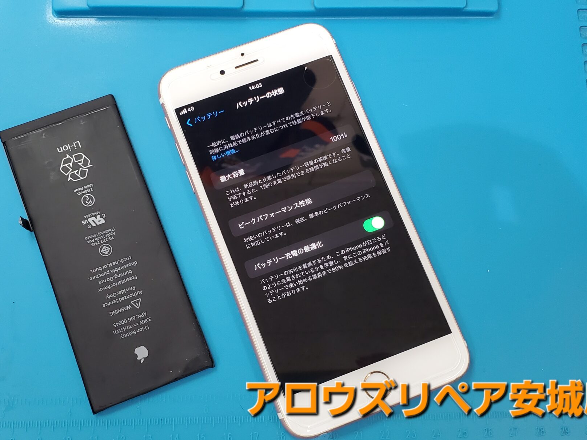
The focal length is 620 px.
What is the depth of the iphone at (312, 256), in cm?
24.8
